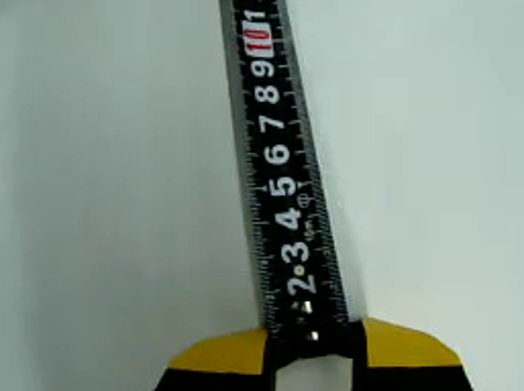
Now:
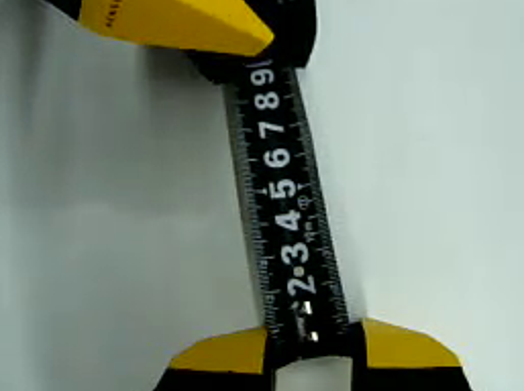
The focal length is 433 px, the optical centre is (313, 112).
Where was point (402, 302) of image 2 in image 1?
[349, 10]
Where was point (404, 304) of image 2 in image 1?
[351, 12]
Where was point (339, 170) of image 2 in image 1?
out of view
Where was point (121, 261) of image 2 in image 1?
[113, 0]
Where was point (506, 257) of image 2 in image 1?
out of view
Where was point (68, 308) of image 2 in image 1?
[60, 48]
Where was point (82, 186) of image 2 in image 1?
out of view
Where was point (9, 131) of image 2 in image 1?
out of view
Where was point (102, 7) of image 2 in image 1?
out of view
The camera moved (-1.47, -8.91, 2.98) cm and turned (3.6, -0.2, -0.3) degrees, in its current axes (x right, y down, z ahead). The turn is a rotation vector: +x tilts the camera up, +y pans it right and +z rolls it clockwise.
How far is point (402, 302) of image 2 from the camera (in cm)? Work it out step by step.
Same point in image 1: (349, 10)
Lens distortion: too large to triangulate
Estimated depth ≈ 12.8 cm
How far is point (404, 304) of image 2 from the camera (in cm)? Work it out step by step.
Same point in image 1: (351, 12)
Lens distortion: too large to triangulate
Estimated depth ≈ 12.8 cm
